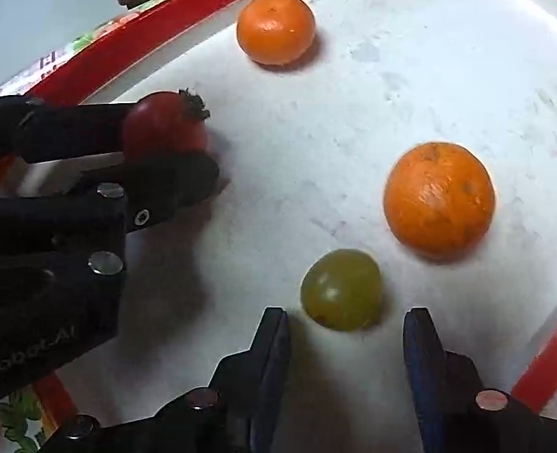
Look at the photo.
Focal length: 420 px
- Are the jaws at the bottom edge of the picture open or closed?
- Open
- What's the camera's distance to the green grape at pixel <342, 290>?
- 0.116 m
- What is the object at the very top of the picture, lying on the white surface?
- It is a small round orange fruit, like a mandarin.
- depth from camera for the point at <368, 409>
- 0.120 m
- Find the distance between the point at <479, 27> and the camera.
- 0.180 m
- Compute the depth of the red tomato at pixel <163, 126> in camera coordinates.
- 0.133 m
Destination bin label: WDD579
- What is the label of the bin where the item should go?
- WDD579
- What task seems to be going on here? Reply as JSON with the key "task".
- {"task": "picking up small fruits and vegetables with robot grippers"}
